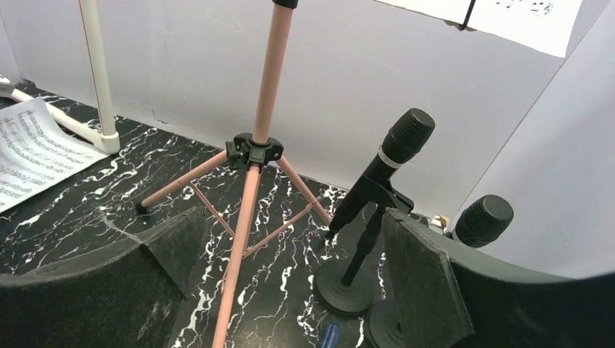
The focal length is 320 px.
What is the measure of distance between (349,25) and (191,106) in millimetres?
423

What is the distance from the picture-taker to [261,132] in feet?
1.22

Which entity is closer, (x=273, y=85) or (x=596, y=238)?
(x=273, y=85)

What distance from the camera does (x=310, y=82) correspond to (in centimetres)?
69.3

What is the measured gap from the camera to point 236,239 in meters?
0.37

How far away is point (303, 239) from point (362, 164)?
0.26 m

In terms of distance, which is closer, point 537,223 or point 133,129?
point 537,223

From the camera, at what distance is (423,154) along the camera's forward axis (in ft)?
2.39

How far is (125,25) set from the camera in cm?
70.5

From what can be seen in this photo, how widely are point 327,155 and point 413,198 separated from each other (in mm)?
243

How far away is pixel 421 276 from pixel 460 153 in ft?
2.26

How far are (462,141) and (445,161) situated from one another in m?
0.06

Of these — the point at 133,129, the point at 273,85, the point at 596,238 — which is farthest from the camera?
the point at 133,129

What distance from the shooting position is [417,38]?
0.61 metres

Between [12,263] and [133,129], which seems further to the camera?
[133,129]

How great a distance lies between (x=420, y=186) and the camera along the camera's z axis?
2.542ft

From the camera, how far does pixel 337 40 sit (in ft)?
2.09

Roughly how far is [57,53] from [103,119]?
0.32 meters

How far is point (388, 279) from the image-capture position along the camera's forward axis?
0.60 m

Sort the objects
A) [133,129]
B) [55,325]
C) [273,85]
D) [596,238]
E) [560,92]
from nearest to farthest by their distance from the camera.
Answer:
1. [55,325]
2. [273,85]
3. [596,238]
4. [560,92]
5. [133,129]

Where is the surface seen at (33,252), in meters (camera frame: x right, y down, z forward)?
(-0.416, 0.114, 0.471)

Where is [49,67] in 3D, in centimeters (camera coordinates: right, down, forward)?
(-66.5, -28.4, 79.9)

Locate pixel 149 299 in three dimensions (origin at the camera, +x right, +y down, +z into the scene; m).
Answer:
(-0.050, 0.038, 0.097)
